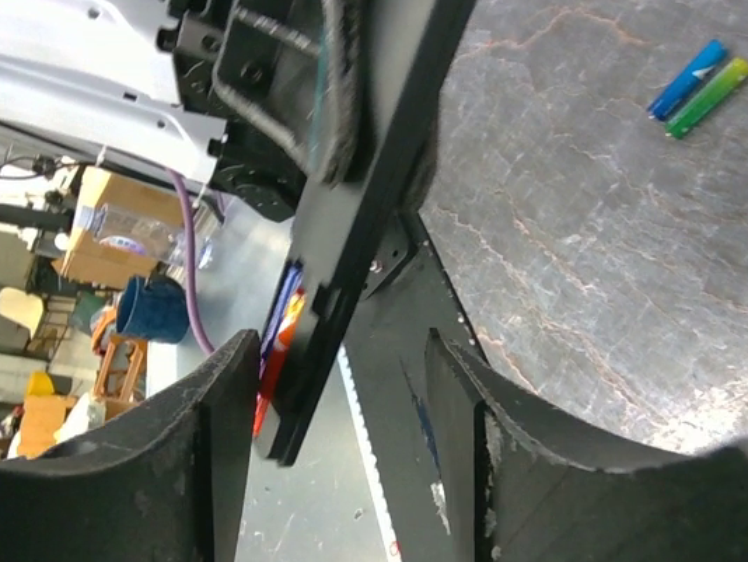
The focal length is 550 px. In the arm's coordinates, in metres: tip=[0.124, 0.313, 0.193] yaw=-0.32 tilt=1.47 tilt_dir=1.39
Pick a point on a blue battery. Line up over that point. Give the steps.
Blue battery: at (713, 53)
Going straight down, the gripper lands at: (340, 339)
Gap right in the picture ~ 0.081 m
Gap up in the picture ~ 0.165 m
Picture right, in the arm's axes = (cos(yaw), sin(yaw)) = (cos(-0.32), sin(-0.32)) = (0.949, -0.315)
Picture up, in the arm's axes = (-sin(yaw), cos(yaw)) = (0.315, 0.949)
Move = gap right * picture right + gap up * picture up = 0.081 * (0.949, -0.315) + 0.165 * (0.315, 0.949) = (0.129, 0.131) m
New position = tip + move = (0.124, 0.313) + (0.129, 0.131) = (0.253, 0.444) m
Distance to move = sqrt(0.129**2 + 0.131**2) = 0.184 m
Already lined up (within 0.02 m)? 0.184 >= 0.02, so no
